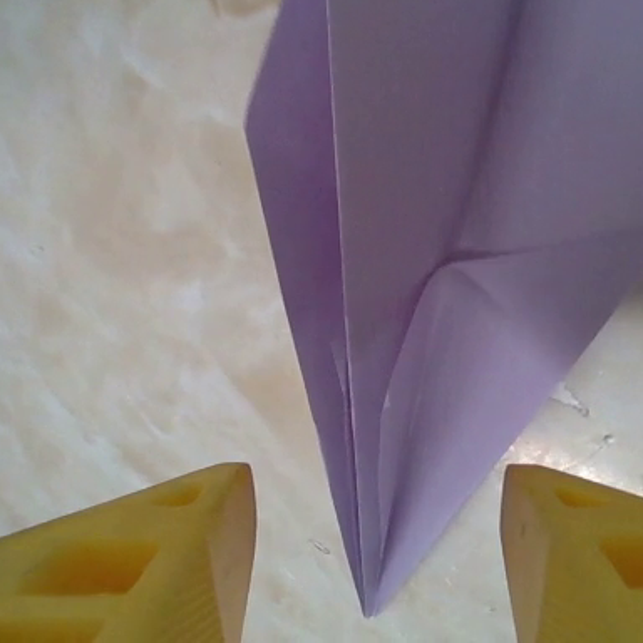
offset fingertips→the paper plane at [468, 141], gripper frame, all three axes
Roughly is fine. right by 19 millimetres, up by 32 millimetres, forward by 69 millimetres
